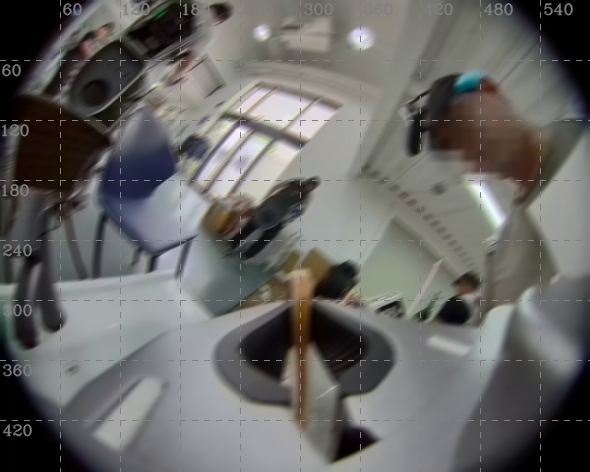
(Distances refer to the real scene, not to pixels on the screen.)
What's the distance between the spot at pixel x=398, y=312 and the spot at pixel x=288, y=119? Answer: 4.48 m
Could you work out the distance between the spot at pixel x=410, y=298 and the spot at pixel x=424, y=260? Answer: 0.90 m
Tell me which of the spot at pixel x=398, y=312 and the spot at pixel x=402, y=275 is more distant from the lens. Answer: the spot at pixel x=402, y=275
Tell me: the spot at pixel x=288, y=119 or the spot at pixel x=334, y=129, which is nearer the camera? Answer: the spot at pixel x=334, y=129
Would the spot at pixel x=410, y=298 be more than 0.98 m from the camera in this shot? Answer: yes
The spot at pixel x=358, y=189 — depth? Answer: 2.59 m
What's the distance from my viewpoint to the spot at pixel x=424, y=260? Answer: 2.45 m
